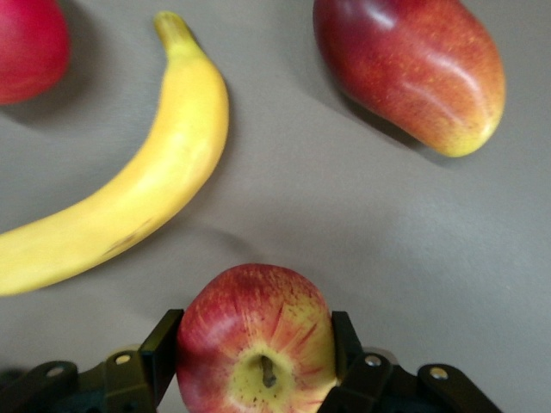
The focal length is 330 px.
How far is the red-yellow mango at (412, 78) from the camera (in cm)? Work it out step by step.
Physical span ≈ 8.4 cm
Endpoints: (336, 78), (504, 78)
Span in pixels = 504 - 336 = 168 px
Depth = focal length · physical span / span in pixels = 330 · 8.4 / 168 = 16.5 cm
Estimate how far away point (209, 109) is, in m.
0.176
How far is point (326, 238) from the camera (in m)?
0.217
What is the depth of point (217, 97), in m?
0.179
